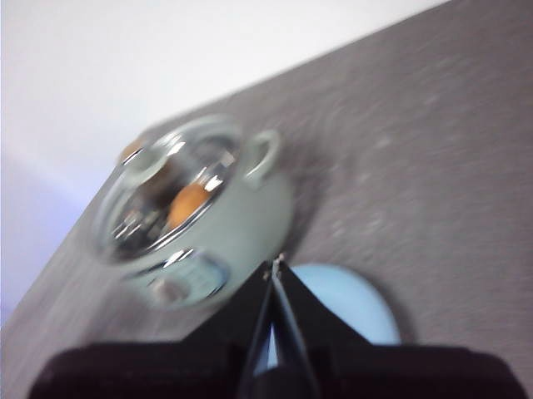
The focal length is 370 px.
How far left or right should I steer the arm to line up with the plate seen at column 350, row 302 (centimeters)? Count right as positive.
7.6

After going 30 centimetres forward, am I still short of the plate seen at column 350, row 302?
No.

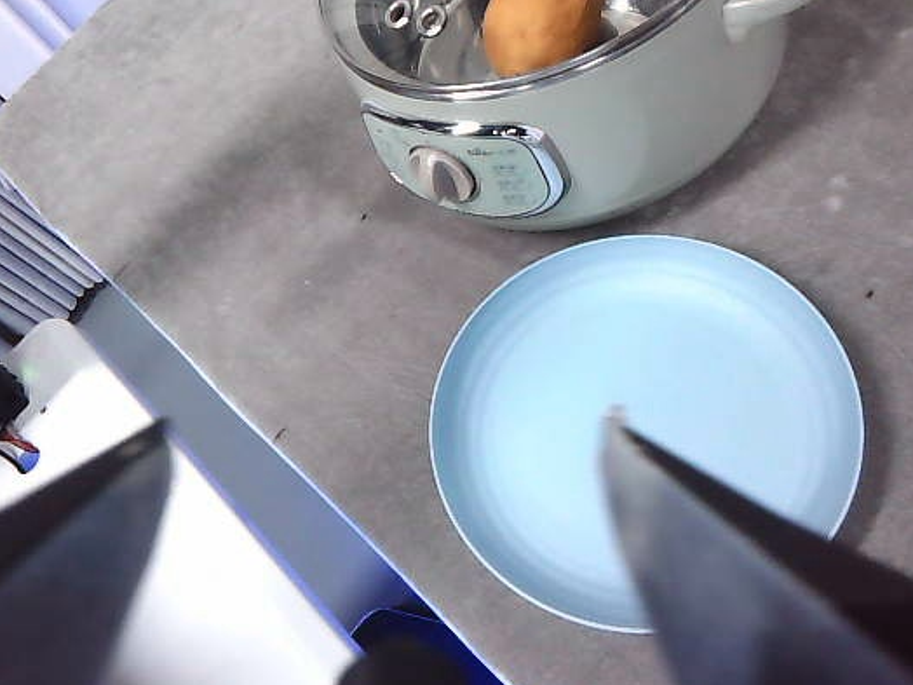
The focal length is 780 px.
How far left or right should I steer the arm to line up with the plate seen at column 654, row 429 (centimeters)? Use signs: + is right.
13.3

After going 9 centimetres forward, am I still short of the plate seen at column 654, row 429?
Yes.

